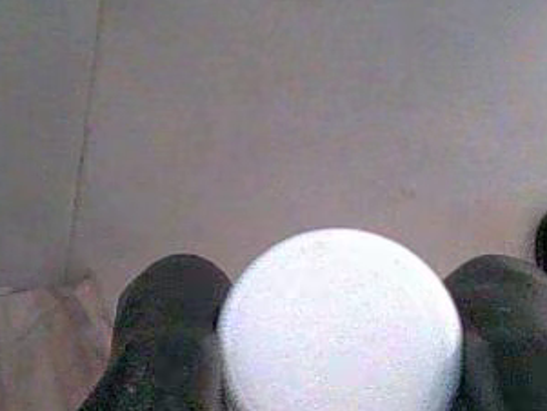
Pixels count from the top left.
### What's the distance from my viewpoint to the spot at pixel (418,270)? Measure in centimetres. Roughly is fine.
Estimated at 9 centimetres.

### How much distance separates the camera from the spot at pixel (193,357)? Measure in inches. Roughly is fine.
3 inches.

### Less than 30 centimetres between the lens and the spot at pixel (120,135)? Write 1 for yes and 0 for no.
0

